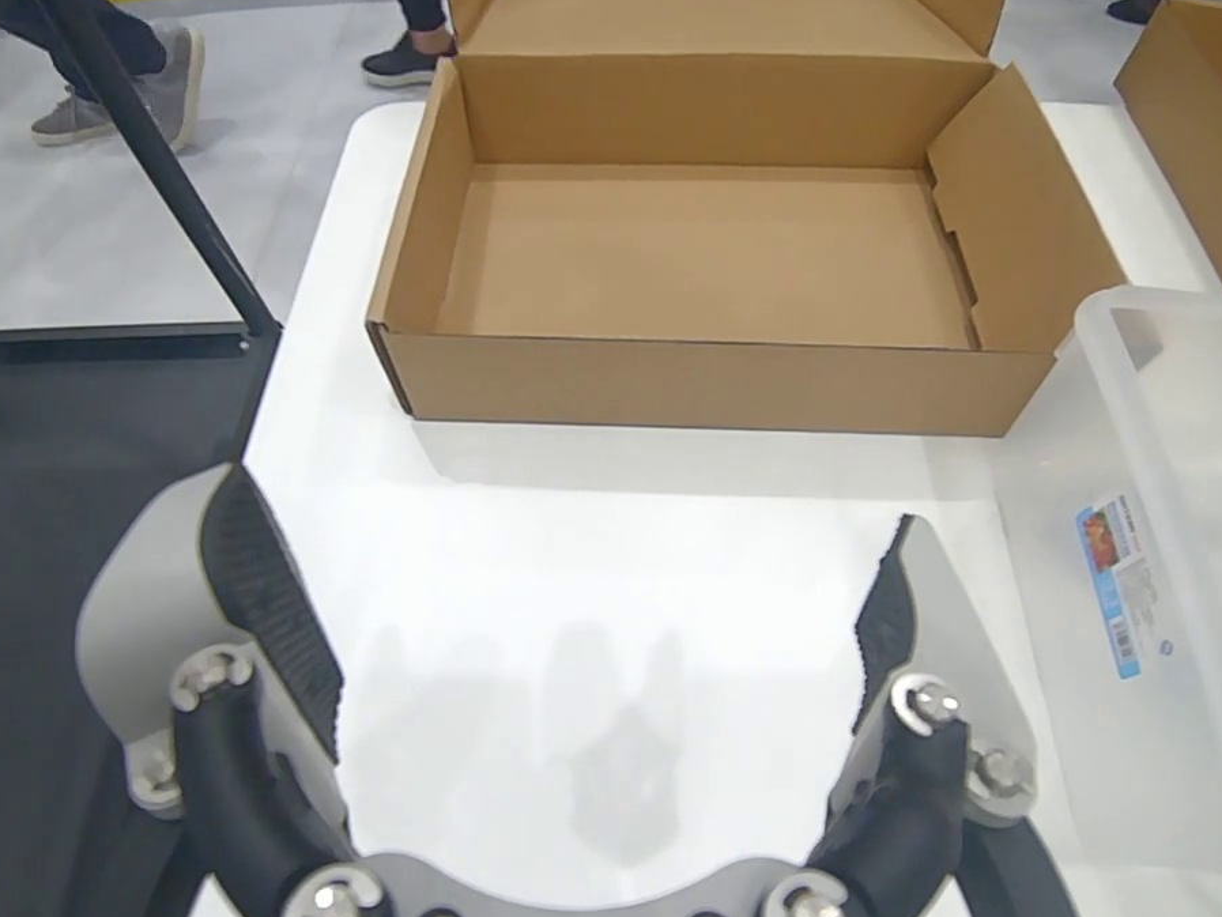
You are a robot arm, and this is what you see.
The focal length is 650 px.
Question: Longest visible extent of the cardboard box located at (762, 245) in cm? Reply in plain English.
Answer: Maybe 31.8 centimetres.

